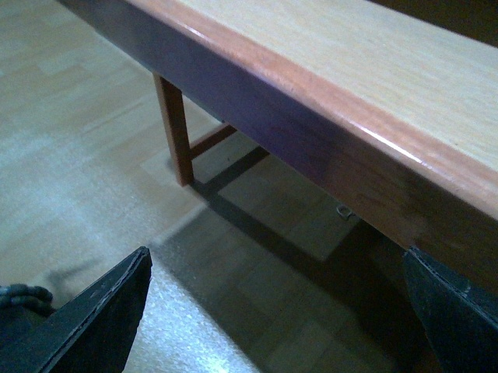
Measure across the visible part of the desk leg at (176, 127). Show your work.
Actual size ≈ 5.6 cm
Edges: (165, 130), (185, 125)
Apparent size = sqrt((185 - 165)^2 + (130 - 125)^2) = 21 px
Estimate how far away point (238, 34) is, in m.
0.165
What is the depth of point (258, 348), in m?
0.717
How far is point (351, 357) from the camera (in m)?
0.709
